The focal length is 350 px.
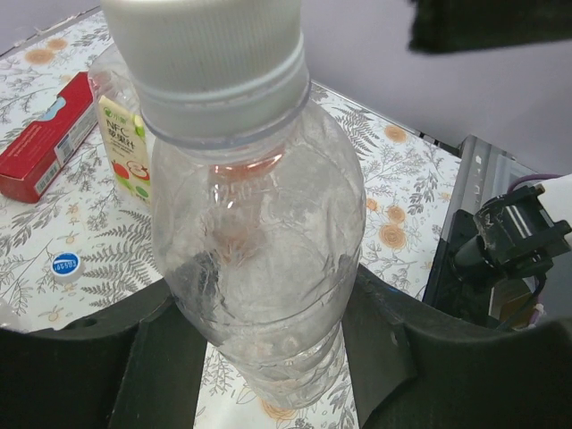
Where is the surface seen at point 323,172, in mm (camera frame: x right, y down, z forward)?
(10, -10, 79)

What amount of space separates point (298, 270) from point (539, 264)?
390mm

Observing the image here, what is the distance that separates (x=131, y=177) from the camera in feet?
1.238

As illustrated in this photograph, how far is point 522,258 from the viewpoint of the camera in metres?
0.366

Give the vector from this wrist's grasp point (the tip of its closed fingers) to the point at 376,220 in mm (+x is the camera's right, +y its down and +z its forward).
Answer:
(141, -14, 350)

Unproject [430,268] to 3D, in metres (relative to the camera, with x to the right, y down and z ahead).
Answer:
(0.205, 0.069, 0.473)

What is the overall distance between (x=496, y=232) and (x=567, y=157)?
1.168 ft

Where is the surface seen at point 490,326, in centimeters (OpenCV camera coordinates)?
(26.6, 13.7, 43.7)

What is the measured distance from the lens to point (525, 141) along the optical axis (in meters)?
0.608

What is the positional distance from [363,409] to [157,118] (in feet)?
0.311

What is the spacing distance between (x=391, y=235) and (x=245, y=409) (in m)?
0.292

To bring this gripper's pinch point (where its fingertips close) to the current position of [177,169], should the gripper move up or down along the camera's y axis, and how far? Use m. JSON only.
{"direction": "up", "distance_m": 0.028}

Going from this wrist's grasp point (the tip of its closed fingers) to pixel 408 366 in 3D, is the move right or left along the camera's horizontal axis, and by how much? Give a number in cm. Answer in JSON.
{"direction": "right", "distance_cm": 2.6}

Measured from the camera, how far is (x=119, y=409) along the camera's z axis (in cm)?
6.7

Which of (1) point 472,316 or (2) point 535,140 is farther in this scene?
(2) point 535,140

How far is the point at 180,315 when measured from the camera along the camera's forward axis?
0.100 m

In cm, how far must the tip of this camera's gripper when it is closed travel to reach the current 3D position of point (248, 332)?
6.4

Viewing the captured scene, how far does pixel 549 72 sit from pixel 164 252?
65.6 cm

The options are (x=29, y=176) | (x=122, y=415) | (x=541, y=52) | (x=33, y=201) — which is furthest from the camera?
(x=541, y=52)

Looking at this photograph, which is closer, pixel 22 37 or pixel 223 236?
pixel 223 236

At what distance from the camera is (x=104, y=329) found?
0.226 ft

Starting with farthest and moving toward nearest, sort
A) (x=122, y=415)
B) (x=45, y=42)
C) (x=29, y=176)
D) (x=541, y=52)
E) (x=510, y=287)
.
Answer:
(x=45, y=42), (x=541, y=52), (x=510, y=287), (x=29, y=176), (x=122, y=415)

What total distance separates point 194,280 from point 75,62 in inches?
24.57

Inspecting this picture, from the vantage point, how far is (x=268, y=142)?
0.068 m

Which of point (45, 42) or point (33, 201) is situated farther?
point (45, 42)

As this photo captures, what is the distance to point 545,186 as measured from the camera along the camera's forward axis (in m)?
0.356

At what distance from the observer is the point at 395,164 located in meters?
0.571
